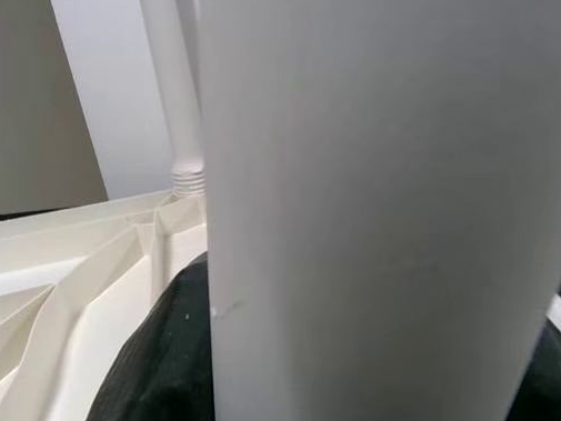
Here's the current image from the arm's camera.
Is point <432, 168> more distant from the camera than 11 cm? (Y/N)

N

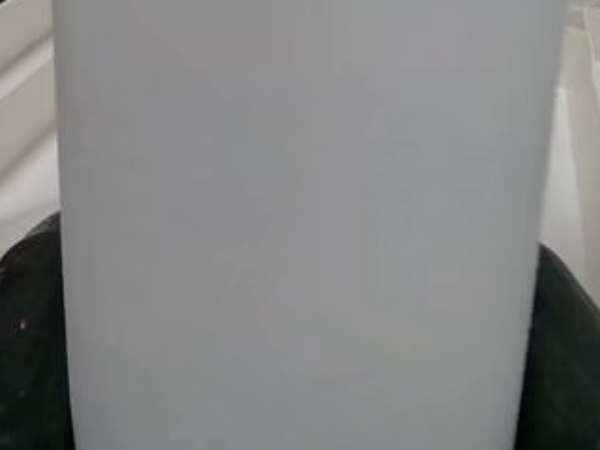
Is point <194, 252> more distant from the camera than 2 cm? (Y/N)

Y

